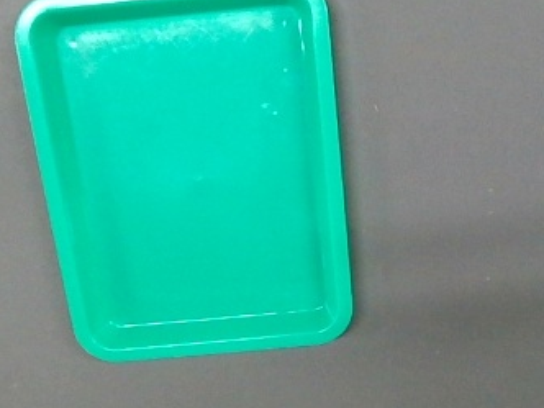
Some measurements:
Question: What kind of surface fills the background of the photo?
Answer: A plain dark grey surface

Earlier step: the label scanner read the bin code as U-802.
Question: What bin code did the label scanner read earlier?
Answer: The label scanner read the bin code U-802.

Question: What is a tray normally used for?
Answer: It is normally used for holding or carrying items together.

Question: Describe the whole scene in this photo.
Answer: An empty green tray with rounded corners and a raised rim lies on a plain dark grey surface. The tray has some shiny highlights and a few pale specks, and the area to its right is bare.

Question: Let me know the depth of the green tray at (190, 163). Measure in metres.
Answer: 0.59 m

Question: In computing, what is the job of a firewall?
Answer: A firewall monitors network traffic and blocks connections that its rules do not allow.

